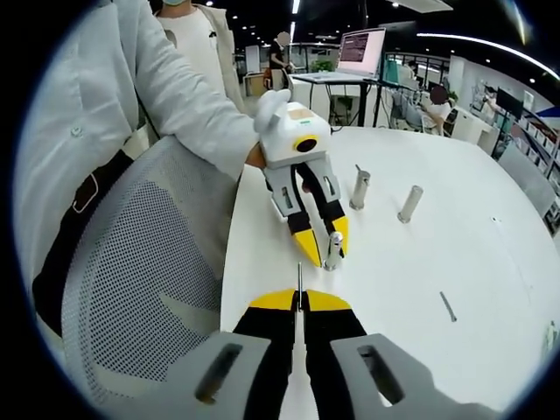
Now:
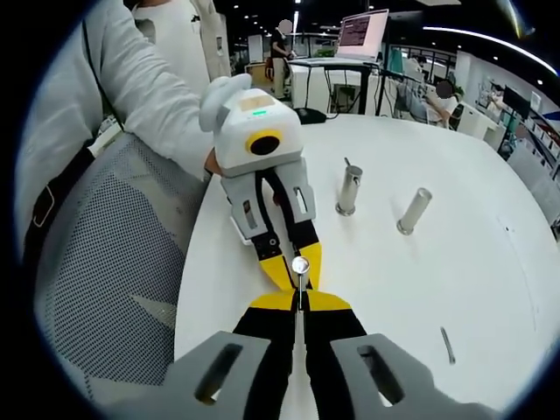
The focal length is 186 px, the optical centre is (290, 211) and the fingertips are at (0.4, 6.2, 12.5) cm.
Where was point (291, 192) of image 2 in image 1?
[322, 179]
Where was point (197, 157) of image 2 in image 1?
[238, 154]
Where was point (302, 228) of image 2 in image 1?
[331, 207]
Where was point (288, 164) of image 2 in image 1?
[316, 160]
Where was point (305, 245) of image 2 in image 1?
[335, 219]
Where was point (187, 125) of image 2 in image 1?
[229, 127]
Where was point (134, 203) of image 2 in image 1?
[166, 204]
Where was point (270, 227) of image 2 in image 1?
[303, 207]
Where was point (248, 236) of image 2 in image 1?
[285, 214]
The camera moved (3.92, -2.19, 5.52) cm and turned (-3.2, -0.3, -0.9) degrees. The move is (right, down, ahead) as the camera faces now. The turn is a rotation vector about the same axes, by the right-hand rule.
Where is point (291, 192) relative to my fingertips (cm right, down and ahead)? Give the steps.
Match in image 1: (322, 179)
Lens distortion: small
Corrected for the turn = (322, 179) rotated by (3.2, 0.3, 0.9) degrees = (324, 169)
Disparity in x = 324 − 291 = 33 px
Pixels from centre = 324 − 290 = 34 px
Depth = (focal length × move right − pixels from centre × move ahead) / disparity = (186 × 3.92 − 34 × 5.52) / 33 = (729.12 − 187.68) / 33 = 541.44 / 33 = 16.4 cm
Right of the camera = (x − centre x) × depth / focal length = (291 − 290) × 16.4 / 186 = 0.1 cm
Down from the camera = (y − centre y) × depth / focal length = (192 − 211) × 16.4 / 186 = -1.7 cm
Offset = (right, down, depth) − fingertips = (0.1, -1.7, 16.4) − (0.4, 6.2, 12.5) = (-0.3, -7.9, 3.9) cm
Would closing now pinch that exact spot? no
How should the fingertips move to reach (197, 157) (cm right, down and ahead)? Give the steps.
Match in image 1: (238, 154)
Lens distortion: too large to triangulate
Depth ≈ 21.7 cm
Right of the camera ≈ -12.4 cm
Down from the camera ≈ -7.2 cm
Offset = (right, down, depth) − fingertips = (-12.4, -7.2, 21.7) − (0.4, 6.2, 12.5) = (-12.8, -13.4, 9.2) cm
Would closing now pinch that exact spot? no
